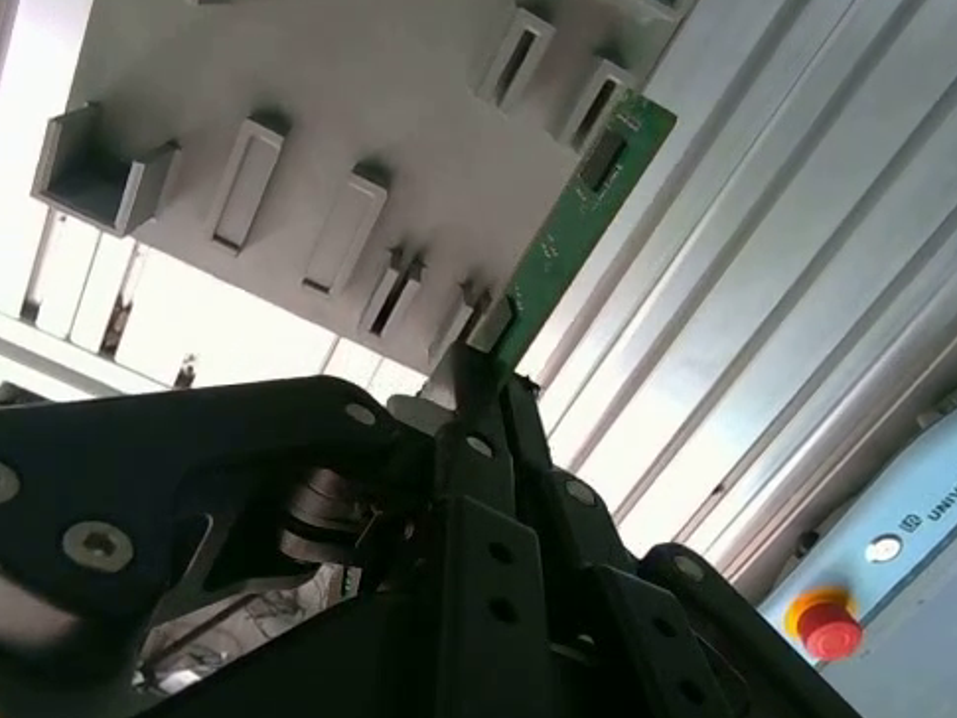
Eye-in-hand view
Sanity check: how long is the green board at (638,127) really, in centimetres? Roughly 6 centimetres.
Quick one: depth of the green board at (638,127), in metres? Roughly 0.15 metres.
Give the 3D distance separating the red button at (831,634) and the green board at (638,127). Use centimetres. Roughly 33 centimetres.
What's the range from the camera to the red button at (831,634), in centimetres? Roughly 39 centimetres.
